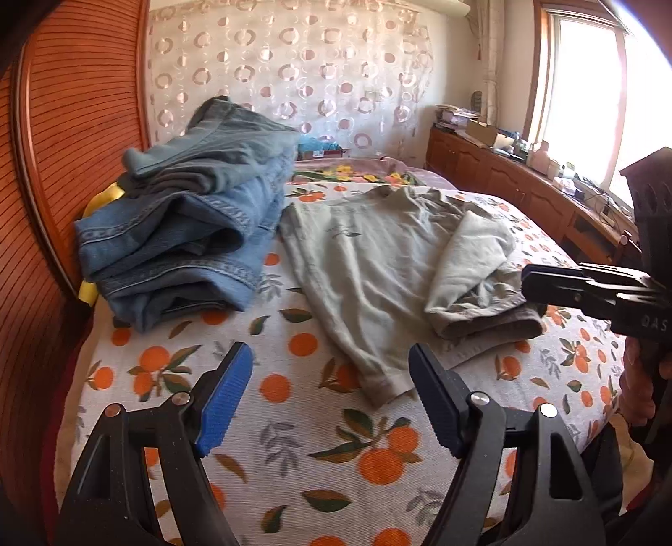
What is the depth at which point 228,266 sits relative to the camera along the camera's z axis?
0.187 meters

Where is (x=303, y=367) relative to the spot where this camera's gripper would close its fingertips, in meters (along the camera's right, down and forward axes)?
(-0.017, 0.023, 0.038)

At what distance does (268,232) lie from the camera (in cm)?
24.8

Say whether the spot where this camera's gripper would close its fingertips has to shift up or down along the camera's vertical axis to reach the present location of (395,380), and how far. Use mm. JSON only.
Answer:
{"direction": "down", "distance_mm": 25}

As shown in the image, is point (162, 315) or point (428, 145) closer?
point (162, 315)

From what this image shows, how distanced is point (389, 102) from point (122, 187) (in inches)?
84.33

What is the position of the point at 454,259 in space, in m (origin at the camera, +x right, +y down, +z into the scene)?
(0.123, -0.022, 0.235)

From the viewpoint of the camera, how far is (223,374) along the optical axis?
0.083 meters

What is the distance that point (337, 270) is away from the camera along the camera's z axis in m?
0.234

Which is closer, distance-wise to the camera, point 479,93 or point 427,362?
point 427,362

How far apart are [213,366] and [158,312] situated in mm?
64

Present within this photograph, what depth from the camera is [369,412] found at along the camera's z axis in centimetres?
14.7

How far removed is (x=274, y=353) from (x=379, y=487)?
11.3cm

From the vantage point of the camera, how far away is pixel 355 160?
1339mm

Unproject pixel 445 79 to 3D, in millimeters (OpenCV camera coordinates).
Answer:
(1017, -1780, 1590)

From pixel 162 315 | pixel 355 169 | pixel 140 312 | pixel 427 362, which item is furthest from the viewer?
pixel 355 169

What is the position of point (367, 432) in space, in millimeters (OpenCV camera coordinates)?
(23, 91, 137)

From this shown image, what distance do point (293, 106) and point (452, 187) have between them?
4.213ft

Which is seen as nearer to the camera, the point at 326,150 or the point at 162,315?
the point at 162,315

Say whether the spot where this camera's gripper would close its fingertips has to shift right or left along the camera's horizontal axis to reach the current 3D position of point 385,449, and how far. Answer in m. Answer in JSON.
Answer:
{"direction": "right", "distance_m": 0.033}

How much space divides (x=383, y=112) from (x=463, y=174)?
807 millimetres

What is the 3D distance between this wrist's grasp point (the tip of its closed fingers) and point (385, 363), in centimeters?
5.4

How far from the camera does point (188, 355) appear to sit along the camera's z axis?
16.4 centimetres

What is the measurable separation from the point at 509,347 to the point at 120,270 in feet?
1.068

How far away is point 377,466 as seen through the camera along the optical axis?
0.120 metres

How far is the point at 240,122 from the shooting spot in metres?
0.267

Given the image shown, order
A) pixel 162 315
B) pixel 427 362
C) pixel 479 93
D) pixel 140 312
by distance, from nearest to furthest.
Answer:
pixel 427 362 < pixel 140 312 < pixel 162 315 < pixel 479 93
